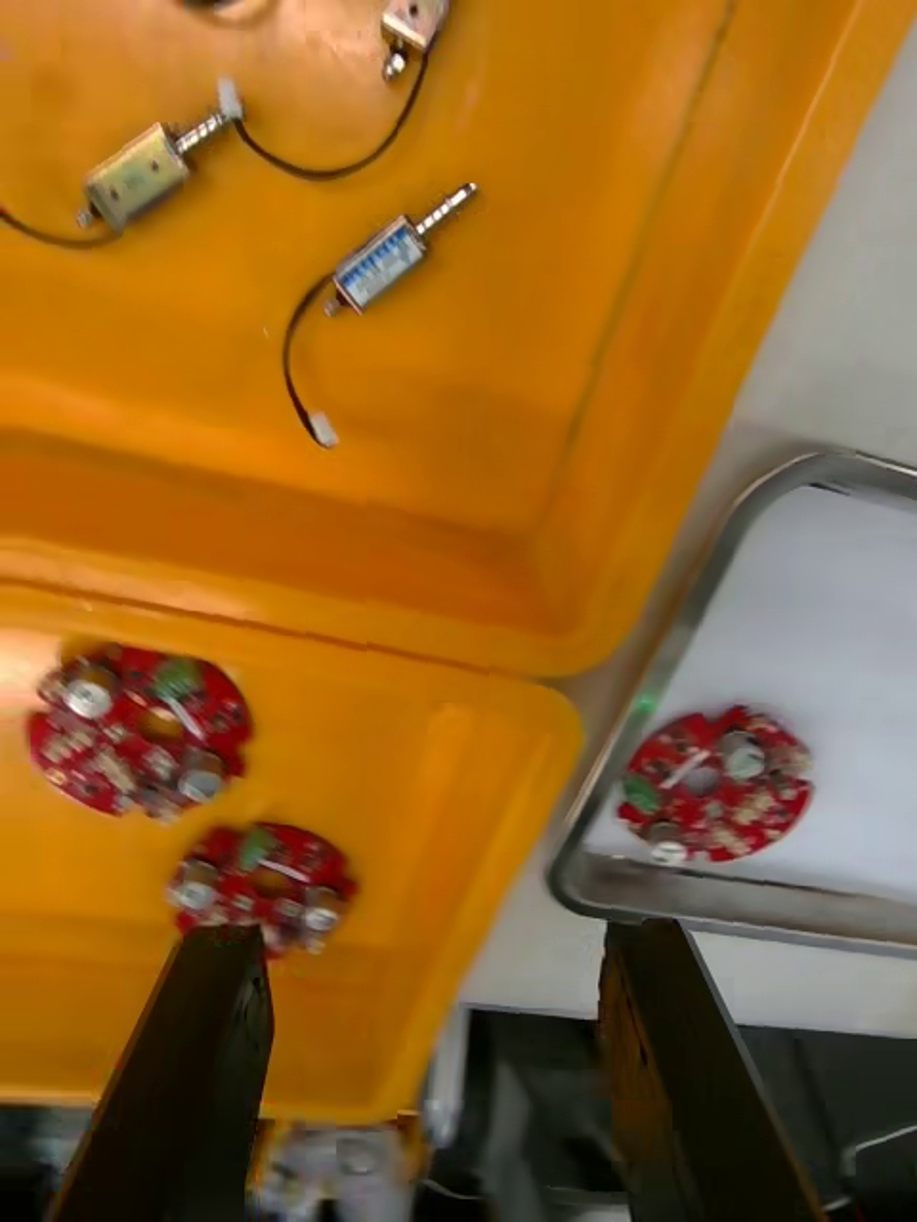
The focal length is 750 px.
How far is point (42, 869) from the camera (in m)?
0.38
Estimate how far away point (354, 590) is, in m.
0.24
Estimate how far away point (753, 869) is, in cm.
41.2
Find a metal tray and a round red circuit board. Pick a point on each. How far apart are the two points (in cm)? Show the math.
Metal tray: pixel (577, 875), depth ~ 39.1 cm
Round red circuit board: pixel (734, 783), depth ~ 36.2 cm
Gap across the image ~ 9.0 cm
Depth gap = 39.1 - 36.2 = 2.9 cm
Straight-line distance = sqrt(gap across the image**2 + depth gap**2) = sqrt(9.0**2 + 2.9**2) = 9.5 cm
